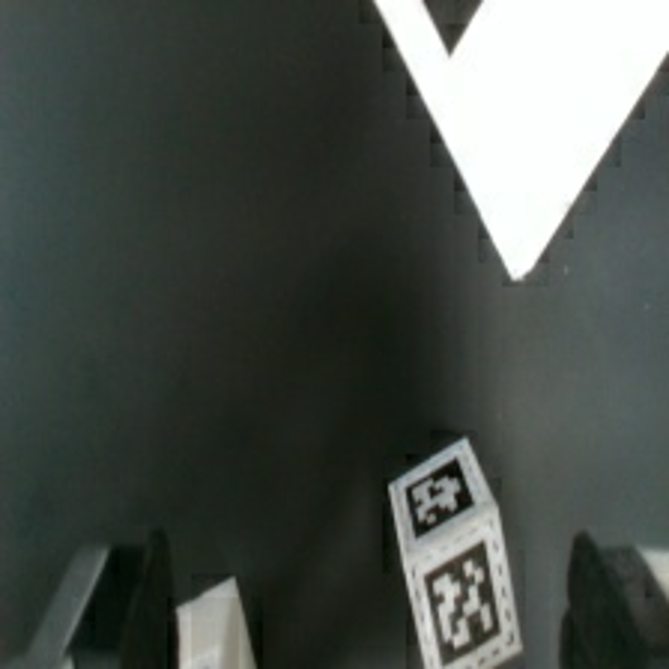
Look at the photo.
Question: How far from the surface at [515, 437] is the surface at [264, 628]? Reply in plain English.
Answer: The surface at [264, 628] and the surface at [515, 437] sit about 10.1 centimeters from each other.

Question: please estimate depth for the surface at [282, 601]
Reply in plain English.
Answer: Relative to the camera, the surface at [282, 601] sits at a depth of 17.7 centimeters.

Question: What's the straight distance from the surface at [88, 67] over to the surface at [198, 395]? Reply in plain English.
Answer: The real-world distance between the surface at [88, 67] and the surface at [198, 395] is approximately 6.8 centimeters.

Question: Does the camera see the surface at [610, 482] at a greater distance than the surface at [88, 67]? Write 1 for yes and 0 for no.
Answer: 1

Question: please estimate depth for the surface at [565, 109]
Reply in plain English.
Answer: The surface at [565, 109] is at a depth of 15.6 centimeters.

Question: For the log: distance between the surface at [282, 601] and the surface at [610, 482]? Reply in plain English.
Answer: Measured in 3D, the distance from the surface at [282, 601] to the surface at [610, 482] is 12.5 centimeters.

